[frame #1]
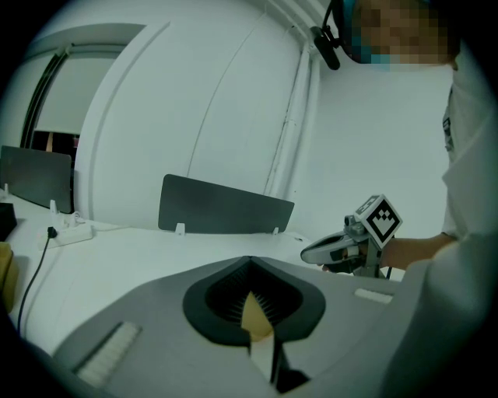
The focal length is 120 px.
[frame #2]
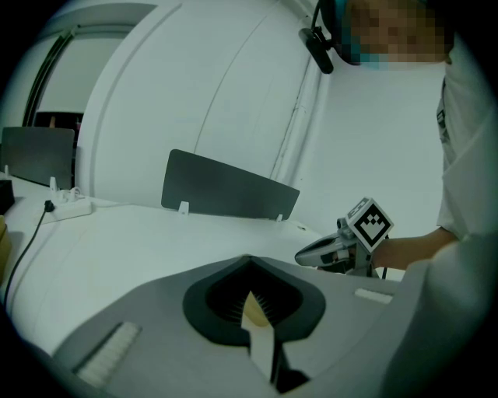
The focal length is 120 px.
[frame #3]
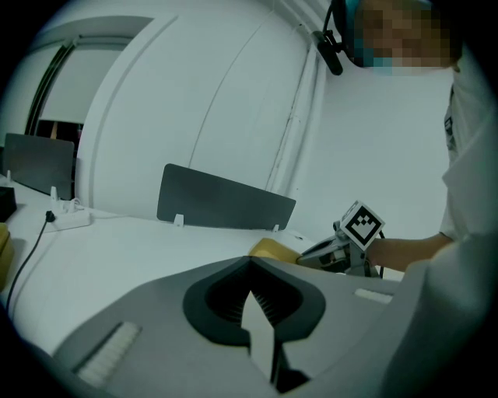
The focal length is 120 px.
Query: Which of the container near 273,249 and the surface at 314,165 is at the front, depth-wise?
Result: The container near 273,249
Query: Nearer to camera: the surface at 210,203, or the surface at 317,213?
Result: The surface at 210,203
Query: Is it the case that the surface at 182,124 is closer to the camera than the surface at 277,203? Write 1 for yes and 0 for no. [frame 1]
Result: 1
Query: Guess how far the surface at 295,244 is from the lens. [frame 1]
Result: 29.2 inches
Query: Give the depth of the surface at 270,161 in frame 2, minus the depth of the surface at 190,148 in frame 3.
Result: 10.1 inches
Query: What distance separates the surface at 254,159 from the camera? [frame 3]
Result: 27.6 inches
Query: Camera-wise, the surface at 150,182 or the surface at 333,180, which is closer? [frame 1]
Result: The surface at 150,182
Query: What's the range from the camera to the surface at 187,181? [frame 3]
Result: 17.1 inches
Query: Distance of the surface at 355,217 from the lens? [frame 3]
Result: 6.5 inches
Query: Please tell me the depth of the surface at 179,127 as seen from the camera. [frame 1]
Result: 17.7 inches
